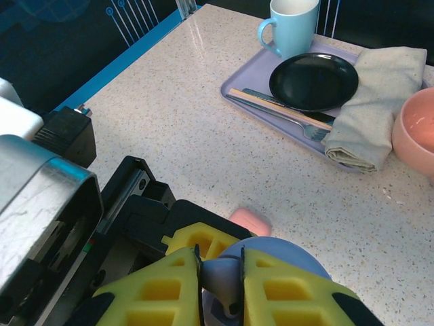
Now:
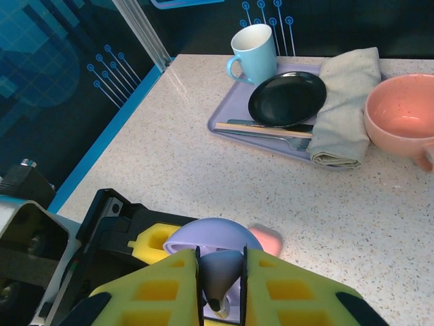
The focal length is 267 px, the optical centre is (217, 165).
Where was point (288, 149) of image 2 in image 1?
[301, 135]
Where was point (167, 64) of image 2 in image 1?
[190, 12]
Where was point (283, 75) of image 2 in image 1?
[315, 55]
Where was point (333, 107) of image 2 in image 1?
[362, 103]
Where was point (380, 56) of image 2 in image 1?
[426, 61]
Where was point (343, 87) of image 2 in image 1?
[377, 85]
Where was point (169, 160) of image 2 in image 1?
[170, 115]
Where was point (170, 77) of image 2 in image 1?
[191, 26]
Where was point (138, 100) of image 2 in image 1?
[151, 43]
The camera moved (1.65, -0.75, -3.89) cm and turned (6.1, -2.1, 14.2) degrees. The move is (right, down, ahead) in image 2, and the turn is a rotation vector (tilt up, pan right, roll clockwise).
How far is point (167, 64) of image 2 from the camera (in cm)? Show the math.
Same point in image 1: (190, 12)
Lens distortion: small
With the camera's turn undone = (190, 12) rotated by (-6.1, 2.1, -14.2) degrees = (170, 57)
Disparity in y = 57 - 64 = -7 px, too small to triangulate
Depth by eye ≈ 84.9 cm
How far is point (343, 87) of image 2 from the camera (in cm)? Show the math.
Same point in image 1: (377, 85)
Lens distortion: small
With the camera's turn undone = (377, 85) rotated by (-6.1, 2.1, -14.2) degrees = (364, 76)
Disparity in x = 364 - 343 = 21 px
Pixels from centre = 364 - 217 = 147 px
Depth = (focal length * move right - pixels from centre * move ahead) / disparity = (267 * 1.65 - 147 * (-3.89)) / 21 = (440.55 - (-571.83)) / 21 = 1012.38 / 21 = 48.2 cm
